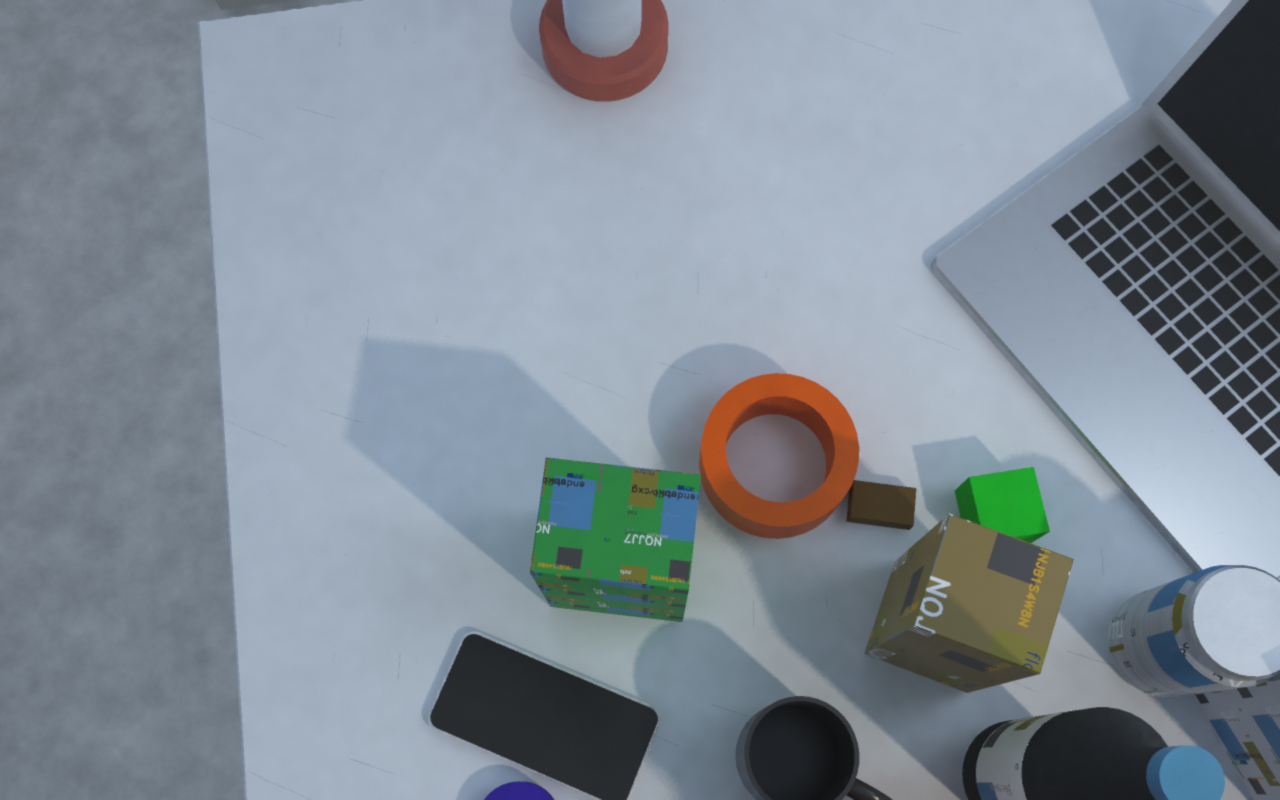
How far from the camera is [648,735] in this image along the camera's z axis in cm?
89.9

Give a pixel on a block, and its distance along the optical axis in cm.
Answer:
(1005,503), 90.2 cm

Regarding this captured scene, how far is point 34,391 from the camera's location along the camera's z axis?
194.3cm

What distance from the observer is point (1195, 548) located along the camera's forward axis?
927mm

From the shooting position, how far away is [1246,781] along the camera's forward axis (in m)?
0.89

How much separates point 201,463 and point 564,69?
112.4 centimetres

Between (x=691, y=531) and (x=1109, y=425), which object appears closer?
(x=691, y=531)

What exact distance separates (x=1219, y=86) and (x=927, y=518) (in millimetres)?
383

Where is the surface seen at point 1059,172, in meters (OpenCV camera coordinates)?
(0.322, -0.175, 1.008)

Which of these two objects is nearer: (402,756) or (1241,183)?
(402,756)

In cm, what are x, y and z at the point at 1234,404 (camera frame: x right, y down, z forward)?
(43.2, 0.3, 95.5)

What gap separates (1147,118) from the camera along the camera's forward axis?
3.345 ft

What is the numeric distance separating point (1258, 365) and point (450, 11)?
26.80 inches

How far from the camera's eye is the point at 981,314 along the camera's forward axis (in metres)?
0.98

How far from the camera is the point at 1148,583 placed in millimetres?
933

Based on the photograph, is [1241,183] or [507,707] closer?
[507,707]

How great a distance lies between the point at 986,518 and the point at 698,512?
0.20 meters

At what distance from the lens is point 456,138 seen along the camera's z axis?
1033 mm
